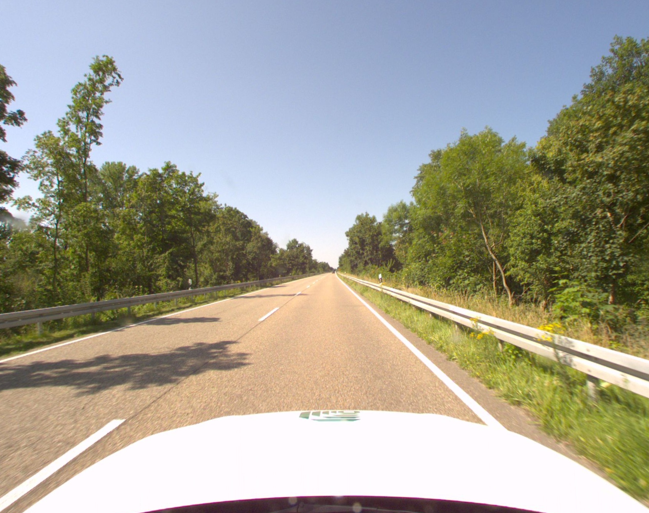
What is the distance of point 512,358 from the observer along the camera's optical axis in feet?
17.0

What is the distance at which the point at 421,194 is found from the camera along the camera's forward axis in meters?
20.5

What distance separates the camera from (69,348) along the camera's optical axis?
7.89m

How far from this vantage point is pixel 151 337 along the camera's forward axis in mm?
9083

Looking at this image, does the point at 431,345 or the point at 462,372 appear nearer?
the point at 462,372

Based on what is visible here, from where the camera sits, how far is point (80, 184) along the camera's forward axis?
1917 centimetres

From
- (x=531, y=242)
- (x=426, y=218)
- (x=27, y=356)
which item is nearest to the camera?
(x=27, y=356)

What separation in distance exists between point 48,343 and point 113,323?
2.93m

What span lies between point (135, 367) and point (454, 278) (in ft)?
42.0

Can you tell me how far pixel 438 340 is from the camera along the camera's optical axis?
23.6 feet

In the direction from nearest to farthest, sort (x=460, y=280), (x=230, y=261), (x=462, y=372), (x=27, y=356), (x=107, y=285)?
(x=462, y=372)
(x=27, y=356)
(x=460, y=280)
(x=107, y=285)
(x=230, y=261)

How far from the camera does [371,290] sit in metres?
22.8

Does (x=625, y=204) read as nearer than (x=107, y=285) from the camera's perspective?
Yes

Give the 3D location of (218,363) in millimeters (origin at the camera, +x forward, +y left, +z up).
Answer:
(6277, 1794, -1799)

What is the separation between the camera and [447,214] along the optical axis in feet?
57.1

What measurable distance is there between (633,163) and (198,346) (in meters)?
9.95

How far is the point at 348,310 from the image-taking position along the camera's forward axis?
14242 mm

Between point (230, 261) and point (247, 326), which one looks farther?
point (230, 261)

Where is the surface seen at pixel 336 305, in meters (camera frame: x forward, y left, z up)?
(16.60, -0.53, -2.18)

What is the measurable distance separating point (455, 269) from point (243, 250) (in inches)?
1275

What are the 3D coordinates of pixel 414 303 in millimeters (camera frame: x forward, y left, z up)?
(11173, -2711, -1412)

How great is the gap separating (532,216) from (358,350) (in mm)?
8216

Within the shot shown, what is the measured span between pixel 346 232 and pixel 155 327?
6658cm
